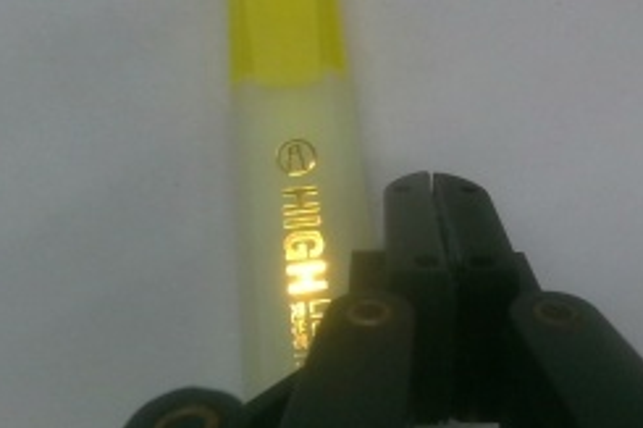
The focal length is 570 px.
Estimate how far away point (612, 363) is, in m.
0.062
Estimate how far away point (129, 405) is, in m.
0.102
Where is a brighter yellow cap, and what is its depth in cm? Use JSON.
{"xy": [284, 19], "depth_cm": 11.8}
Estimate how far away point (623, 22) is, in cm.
13.8
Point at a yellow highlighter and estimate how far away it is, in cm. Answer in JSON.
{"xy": [303, 192], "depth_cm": 11.0}
